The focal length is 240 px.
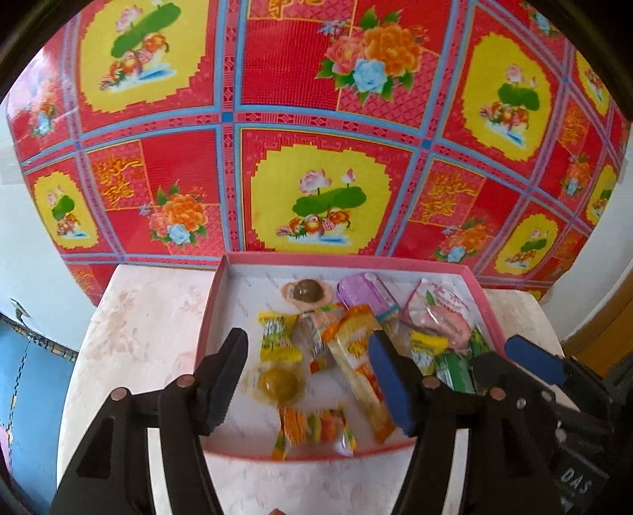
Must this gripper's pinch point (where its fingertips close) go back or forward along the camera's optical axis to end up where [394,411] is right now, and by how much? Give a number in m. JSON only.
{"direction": "back", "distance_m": 0.058}

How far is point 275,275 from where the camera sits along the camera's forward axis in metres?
0.24

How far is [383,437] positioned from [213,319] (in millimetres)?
164

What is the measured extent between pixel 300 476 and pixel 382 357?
0.385 feet

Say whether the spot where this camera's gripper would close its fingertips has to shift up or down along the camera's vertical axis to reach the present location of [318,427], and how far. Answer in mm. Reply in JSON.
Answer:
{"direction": "down", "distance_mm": 64}

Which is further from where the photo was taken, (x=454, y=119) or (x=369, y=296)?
(x=369, y=296)

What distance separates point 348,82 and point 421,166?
89mm

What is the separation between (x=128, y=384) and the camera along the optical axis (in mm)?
144

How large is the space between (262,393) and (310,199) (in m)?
0.16

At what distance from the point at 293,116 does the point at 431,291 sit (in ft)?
0.64

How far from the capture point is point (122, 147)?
134mm

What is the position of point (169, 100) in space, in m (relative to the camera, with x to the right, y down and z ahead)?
(-0.097, -0.119, 0.118)

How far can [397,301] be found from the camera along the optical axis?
241mm

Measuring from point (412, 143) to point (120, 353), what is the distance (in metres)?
0.30

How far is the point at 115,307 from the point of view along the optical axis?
18.9 centimetres

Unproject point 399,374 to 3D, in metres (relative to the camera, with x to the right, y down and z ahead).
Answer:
(0.034, 0.039, 0.078)

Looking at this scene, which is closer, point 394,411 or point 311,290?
point 394,411

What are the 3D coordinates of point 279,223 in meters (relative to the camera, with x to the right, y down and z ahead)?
(-0.023, -0.040, 0.208)

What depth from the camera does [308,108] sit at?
0.14m

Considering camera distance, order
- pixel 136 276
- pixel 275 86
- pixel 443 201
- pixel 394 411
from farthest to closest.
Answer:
pixel 136 276 → pixel 443 201 → pixel 275 86 → pixel 394 411

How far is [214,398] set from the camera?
0.07m

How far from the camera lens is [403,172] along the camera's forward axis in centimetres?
17.3

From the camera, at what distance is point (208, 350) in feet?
0.55

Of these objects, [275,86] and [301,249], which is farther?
[301,249]

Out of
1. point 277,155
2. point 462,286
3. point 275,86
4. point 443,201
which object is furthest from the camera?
point 462,286

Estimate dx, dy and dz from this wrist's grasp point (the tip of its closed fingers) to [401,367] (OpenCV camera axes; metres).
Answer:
(0.037, 0.003, -0.048)

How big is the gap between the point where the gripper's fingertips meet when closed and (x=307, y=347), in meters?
0.07
